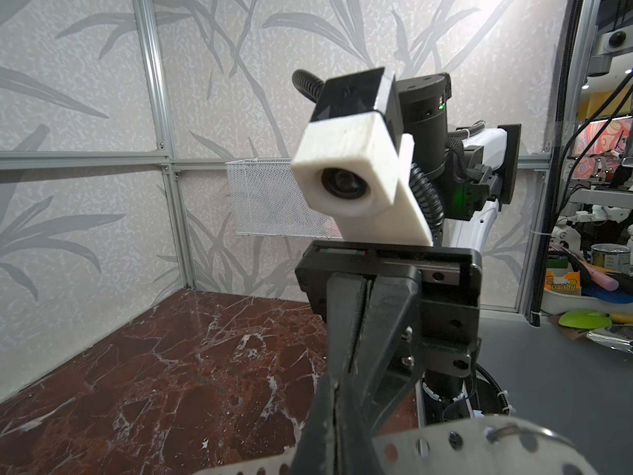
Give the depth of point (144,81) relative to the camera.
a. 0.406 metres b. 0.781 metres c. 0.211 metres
b. 0.781 metres
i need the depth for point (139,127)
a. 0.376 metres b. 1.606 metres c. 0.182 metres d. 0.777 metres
d. 0.777 metres
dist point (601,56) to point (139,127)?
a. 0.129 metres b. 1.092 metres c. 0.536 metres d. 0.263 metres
b. 1.092 metres
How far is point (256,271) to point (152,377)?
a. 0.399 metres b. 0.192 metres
a. 0.399 metres
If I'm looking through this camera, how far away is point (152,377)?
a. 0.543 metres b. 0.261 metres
a. 0.543 metres
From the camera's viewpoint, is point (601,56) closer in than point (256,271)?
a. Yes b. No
a. Yes
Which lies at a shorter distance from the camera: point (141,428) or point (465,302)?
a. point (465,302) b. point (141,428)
a. point (465,302)
